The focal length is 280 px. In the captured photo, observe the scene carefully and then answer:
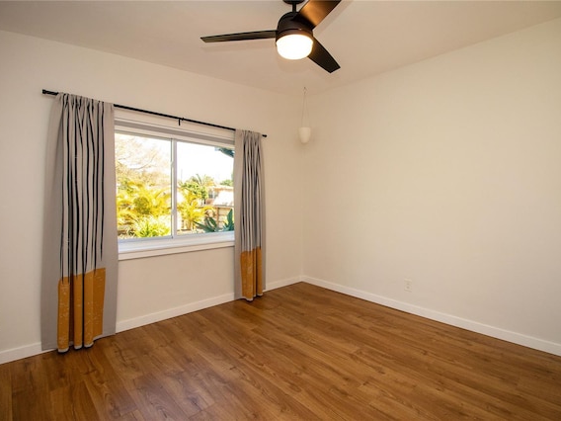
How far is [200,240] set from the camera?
3.29m

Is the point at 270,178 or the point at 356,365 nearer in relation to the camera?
the point at 356,365

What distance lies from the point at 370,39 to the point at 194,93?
1911 mm

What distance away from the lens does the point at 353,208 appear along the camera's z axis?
3553 mm

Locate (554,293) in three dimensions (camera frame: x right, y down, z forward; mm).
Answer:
(2216, 666, 2158)

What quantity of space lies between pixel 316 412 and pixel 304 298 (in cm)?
187

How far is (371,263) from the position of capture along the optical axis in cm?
335

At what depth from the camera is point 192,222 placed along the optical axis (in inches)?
132

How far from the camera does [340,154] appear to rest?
3685 millimetres

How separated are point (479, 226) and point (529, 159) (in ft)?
2.23

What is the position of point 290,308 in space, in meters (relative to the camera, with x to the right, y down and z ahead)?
(0.12, 1.12, 3.19)

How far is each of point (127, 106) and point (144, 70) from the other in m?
0.42

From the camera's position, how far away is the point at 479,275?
2.53 meters

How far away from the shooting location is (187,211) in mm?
3309

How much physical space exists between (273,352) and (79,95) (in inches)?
108

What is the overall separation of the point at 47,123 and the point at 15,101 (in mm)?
232

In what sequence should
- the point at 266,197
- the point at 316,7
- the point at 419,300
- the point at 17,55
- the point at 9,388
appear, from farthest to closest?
the point at 266,197
the point at 419,300
the point at 17,55
the point at 9,388
the point at 316,7

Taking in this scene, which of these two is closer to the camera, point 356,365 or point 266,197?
point 356,365

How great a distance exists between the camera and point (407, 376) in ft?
6.39

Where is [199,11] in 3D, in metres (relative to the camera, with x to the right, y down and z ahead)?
(-0.60, -1.48, 2.11)

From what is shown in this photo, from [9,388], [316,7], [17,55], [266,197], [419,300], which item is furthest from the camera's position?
[266,197]

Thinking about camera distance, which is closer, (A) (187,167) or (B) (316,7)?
(B) (316,7)

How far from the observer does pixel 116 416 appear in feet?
5.44
